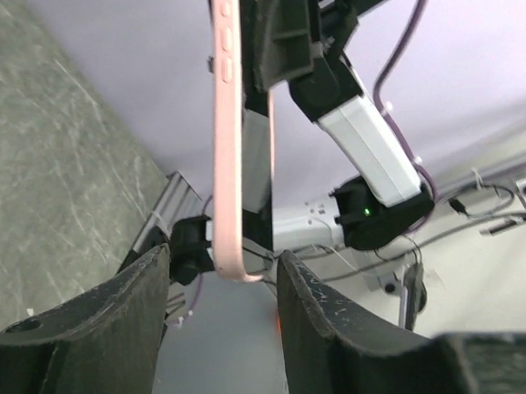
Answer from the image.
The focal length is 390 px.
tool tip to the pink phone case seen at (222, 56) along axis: 7 centimeters
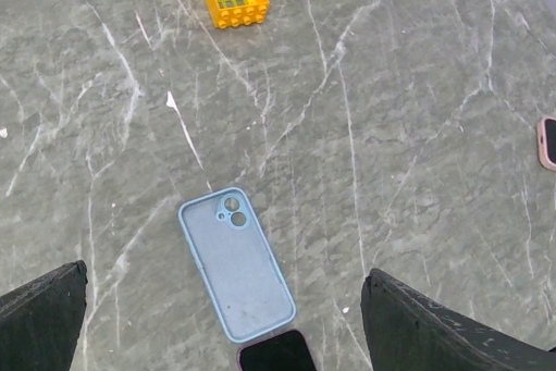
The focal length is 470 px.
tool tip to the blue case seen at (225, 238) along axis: 21 centimeters
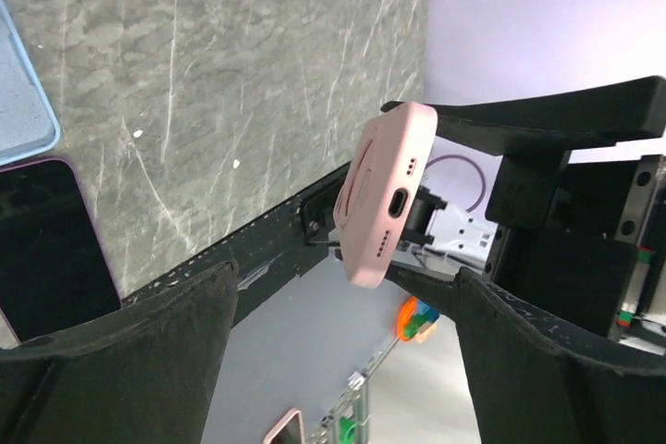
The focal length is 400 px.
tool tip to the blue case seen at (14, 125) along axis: 12 centimeters
